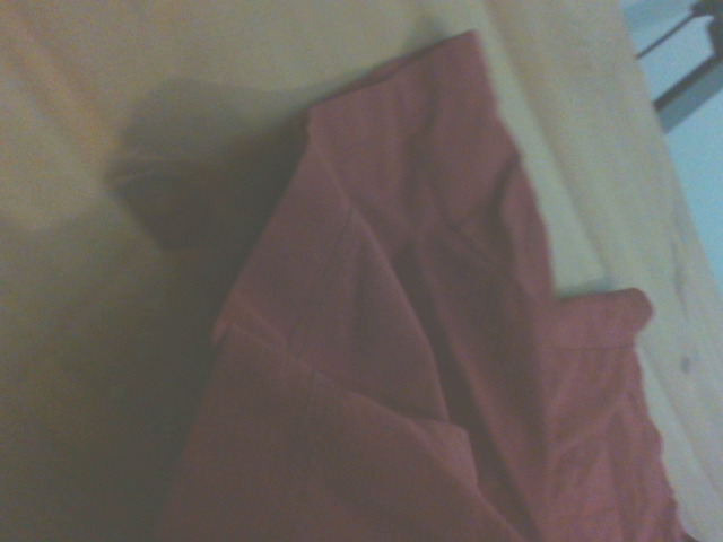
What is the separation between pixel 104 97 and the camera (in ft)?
0.59

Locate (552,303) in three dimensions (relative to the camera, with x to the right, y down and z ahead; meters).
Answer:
(0.103, 0.013, 0.362)

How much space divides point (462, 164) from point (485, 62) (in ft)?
0.20

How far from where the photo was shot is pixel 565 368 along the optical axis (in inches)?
14.45

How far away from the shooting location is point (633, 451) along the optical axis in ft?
1.41

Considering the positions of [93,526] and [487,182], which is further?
[487,182]

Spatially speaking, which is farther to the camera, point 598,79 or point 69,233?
point 598,79

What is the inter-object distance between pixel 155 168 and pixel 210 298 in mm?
40

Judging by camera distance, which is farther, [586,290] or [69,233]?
[586,290]

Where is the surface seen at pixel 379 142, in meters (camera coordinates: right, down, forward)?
(0.008, -0.054, 0.270)

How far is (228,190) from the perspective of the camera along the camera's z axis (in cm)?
20.9

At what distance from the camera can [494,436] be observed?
30.3 cm

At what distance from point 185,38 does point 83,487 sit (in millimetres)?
128

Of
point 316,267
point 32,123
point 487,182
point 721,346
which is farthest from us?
point 721,346

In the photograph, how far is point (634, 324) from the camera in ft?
1.47

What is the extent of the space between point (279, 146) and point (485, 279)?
0.13 meters

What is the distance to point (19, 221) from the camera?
16.1 cm

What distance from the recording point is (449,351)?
288 mm

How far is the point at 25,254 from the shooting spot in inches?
6.34

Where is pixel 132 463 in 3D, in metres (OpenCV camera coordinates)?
(-0.058, 0.047, 0.176)

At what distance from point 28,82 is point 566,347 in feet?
0.97

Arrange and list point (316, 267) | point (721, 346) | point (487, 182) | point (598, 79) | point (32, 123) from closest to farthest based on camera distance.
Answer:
point (32, 123), point (316, 267), point (487, 182), point (598, 79), point (721, 346)

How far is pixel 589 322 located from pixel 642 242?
0.416 ft
